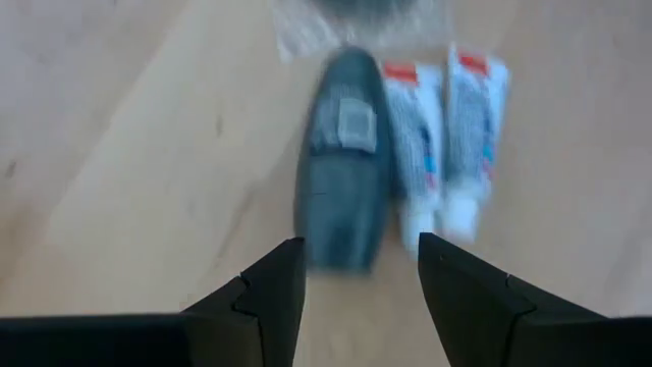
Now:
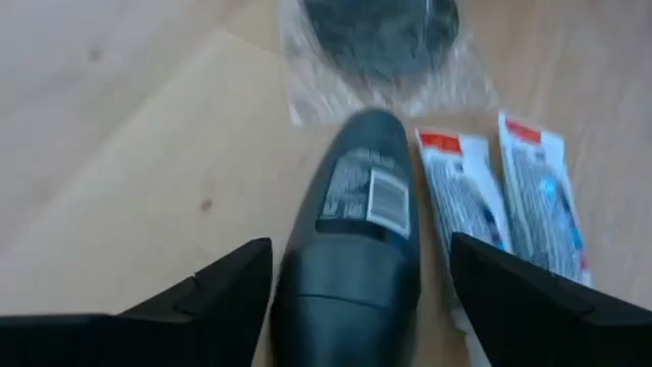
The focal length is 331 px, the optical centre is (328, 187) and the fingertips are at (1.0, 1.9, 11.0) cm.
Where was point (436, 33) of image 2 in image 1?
out of view
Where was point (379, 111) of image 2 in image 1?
[356, 49]
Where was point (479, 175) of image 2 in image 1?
[428, 102]
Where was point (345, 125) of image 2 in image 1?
[329, 64]
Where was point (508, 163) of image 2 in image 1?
[453, 92]
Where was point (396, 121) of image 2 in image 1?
[370, 59]
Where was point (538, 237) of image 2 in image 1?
[461, 153]
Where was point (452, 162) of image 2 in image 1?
[408, 92]
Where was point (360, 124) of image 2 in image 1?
[341, 63]
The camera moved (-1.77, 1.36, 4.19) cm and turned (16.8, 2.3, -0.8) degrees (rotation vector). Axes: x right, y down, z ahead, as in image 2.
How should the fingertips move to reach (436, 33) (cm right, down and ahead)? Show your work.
Match in image 1: out of view, so can't triangulate
Depth by eye ≈ 16.5 cm
Right of the camera = (x − centre x) × depth ÷ focal length = (436 − 328) × 16.5 ÷ 331 = 5.4 cm
Down from the camera = (y − centre y) × depth ÷ focal length = (33 − 187) × 16.5 ÷ 331 = -7.7 cm
From the fingertips = (right, down, depth) − fingertips = (5.4, -7.7, 16.5) − (1.0, 1.9, 11.0) = (4.4, -9.6, 5.5) cm
Between the fingers? no
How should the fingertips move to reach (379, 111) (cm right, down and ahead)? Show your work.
Match in image 1: (356, 49)
Lens distortion: small
Corrected for the turn = (356, 49) rotated by (-16.8, -2.3, 0.8) degrees = (342, 154)
Disparity in y = 154 − 111 = 43 px
Pixels from centre = 154 − 187 = -33 px
Depth = (focal length × move down − pixels from centre × move ahead) ÷ disparity = (331 × 1.36 − (-33) × 4.19) ÷ 43 = (450.16 − (-138.27)) ÷ 43 = 588.43 ÷ 43 = 13.7 cm
Right of the camera = (x − centre x) × depth ÷ focal length = (379 − 328) × 13.7 ÷ 331 = 2.1 cm
Down from the camera = (y − centre y) × depth ÷ focal length = (111 − 187) × 13.7 ÷ 331 = -3.1 cm
From the fingertips = (right, down, depth) − fingertips = (2.1, -3.1, 13.7) − (1.0, 1.9, 11.0) = (1.1, -5.0, 2.7) cm
Between the fingers? no
